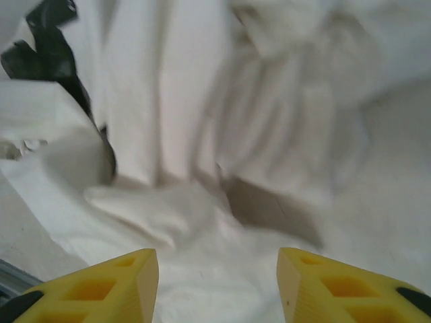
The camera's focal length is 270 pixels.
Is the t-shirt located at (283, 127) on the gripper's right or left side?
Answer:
right
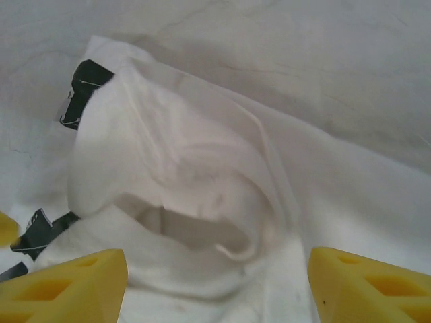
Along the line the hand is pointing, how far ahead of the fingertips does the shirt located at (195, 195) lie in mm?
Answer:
around 65 mm
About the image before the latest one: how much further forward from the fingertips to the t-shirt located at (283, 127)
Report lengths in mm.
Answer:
around 96 mm
